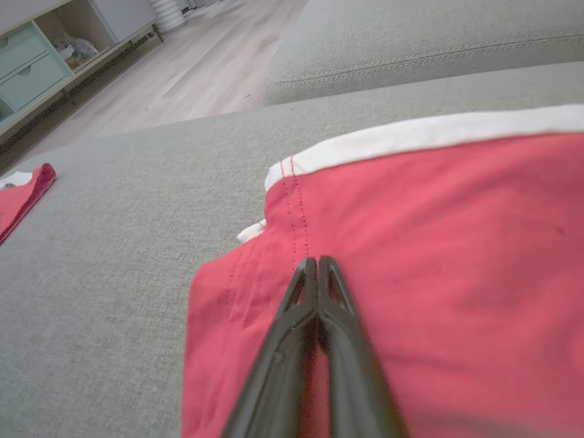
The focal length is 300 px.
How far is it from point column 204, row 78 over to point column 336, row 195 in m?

Approximately 1.751 m.

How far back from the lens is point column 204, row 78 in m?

Approximately 1.658 m.

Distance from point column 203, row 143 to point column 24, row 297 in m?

Approximately 0.157 m.

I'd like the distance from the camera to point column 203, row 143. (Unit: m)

Approximately 0.256 m.

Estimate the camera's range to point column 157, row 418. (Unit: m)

Approximately 0.103 m.

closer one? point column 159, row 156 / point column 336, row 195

Point column 336, row 195.

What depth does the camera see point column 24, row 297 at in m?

Approximately 0.181 m.

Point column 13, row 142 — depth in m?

Approximately 1.969 m.

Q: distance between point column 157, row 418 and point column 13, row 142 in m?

Approximately 2.570 m.

